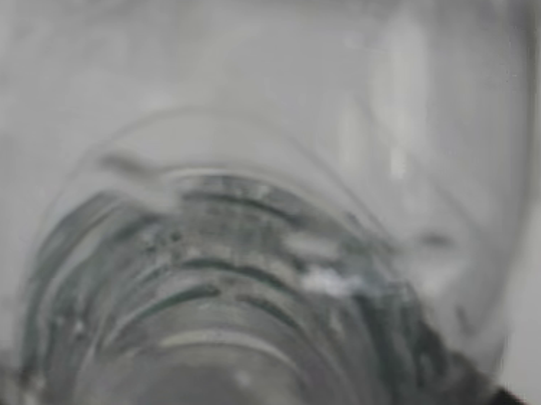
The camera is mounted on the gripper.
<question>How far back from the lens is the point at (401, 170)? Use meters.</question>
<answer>0.277 meters.</answer>
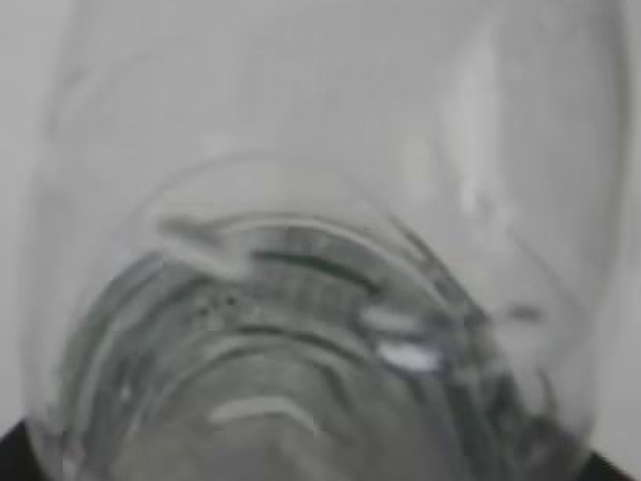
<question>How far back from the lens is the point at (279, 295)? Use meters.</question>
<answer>0.223 meters.</answer>
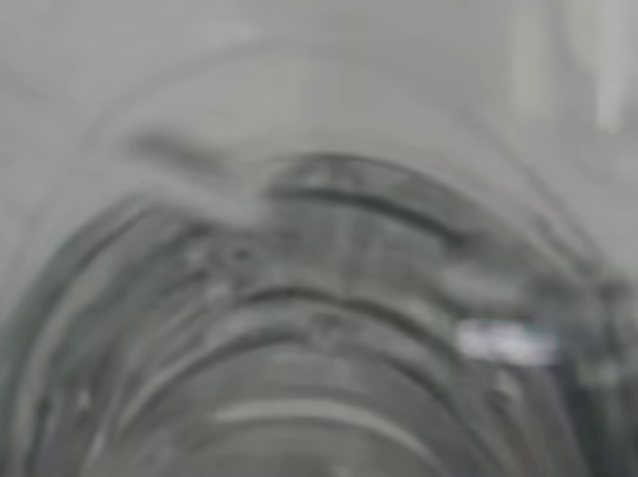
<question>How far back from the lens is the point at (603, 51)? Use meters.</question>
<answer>0.291 meters.</answer>
